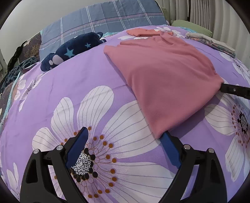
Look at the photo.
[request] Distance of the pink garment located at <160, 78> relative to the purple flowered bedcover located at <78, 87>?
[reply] It's about 166 millimeters.
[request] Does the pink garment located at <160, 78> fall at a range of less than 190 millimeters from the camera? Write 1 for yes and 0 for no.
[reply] 1
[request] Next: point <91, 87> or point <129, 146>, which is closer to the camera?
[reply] Point <129, 146>, I think.
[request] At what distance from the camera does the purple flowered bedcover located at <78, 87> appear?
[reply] The purple flowered bedcover located at <78, 87> sits about 192 millimeters away.
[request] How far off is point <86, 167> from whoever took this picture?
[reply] About 94 millimeters from the camera.
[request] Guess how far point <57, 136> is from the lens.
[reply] Looks like 123 millimeters.
